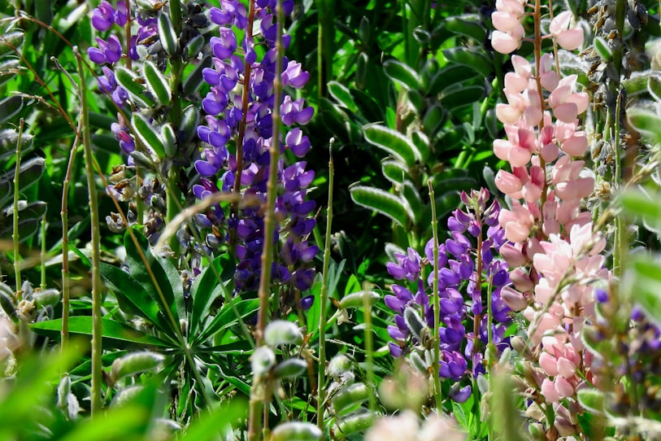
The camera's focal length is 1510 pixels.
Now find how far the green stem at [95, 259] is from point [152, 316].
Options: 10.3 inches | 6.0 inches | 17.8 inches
10.3 inches
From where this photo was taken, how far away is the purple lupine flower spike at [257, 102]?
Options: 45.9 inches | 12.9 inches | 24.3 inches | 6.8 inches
45.9 inches
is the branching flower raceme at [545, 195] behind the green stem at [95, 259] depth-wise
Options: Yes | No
Yes
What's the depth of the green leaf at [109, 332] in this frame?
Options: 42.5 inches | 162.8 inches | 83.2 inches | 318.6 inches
42.5 inches
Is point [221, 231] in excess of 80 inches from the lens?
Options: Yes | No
No
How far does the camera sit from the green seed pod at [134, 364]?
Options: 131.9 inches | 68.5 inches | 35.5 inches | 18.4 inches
35.5 inches
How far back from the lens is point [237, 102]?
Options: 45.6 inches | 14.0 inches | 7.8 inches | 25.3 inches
45.6 inches
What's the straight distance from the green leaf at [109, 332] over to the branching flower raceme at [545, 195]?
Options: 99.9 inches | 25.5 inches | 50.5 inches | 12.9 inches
12.9 inches
